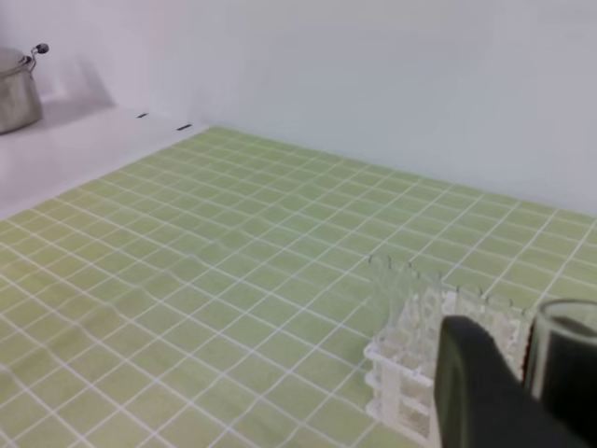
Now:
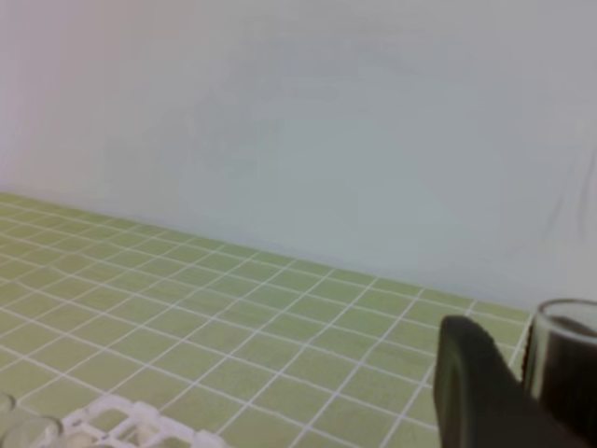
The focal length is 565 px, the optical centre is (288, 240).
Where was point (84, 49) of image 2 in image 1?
[310, 18]
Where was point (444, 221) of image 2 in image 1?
out of view
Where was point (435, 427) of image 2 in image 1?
out of view
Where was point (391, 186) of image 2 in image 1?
[576, 138]
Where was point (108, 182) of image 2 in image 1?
[318, 124]
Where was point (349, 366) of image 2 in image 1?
[548, 276]
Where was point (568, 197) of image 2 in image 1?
out of view
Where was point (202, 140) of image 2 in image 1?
[409, 94]
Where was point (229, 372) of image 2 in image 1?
[461, 277]
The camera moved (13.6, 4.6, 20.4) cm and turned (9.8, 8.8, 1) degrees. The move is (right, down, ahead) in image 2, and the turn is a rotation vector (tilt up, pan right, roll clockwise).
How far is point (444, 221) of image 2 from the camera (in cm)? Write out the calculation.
Same point in image 1: out of view, so can't triangulate
Depth by eye ≈ 51.7 cm
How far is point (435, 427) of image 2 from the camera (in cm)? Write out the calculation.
Same point in image 1: out of view, so can't triangulate
Depth by eye ≈ 35.4 cm
